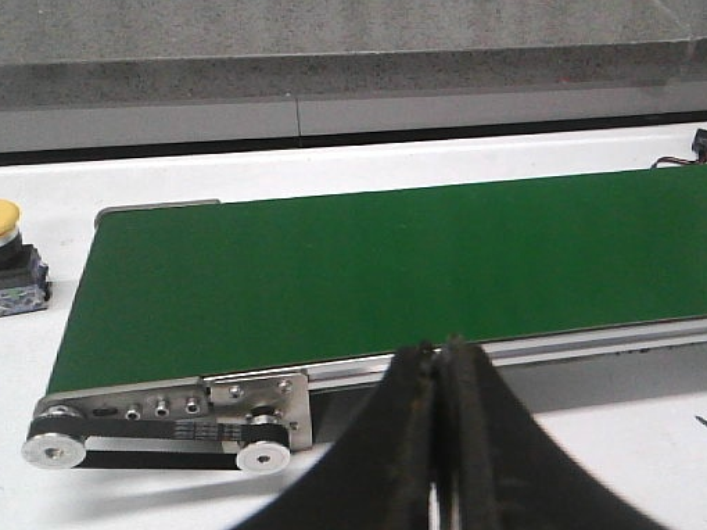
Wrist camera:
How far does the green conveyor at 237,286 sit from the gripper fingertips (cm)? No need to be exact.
31 centimetres.
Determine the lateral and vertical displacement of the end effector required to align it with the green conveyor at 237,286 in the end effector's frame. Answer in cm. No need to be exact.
Left: 11 centimetres / down: 10 centimetres.
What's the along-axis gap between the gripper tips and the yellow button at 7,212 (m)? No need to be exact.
0.33 metres.
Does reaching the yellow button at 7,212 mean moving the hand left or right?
Left.
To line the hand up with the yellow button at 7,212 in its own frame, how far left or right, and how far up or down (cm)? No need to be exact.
Left: 27 centimetres / down: 7 centimetres.
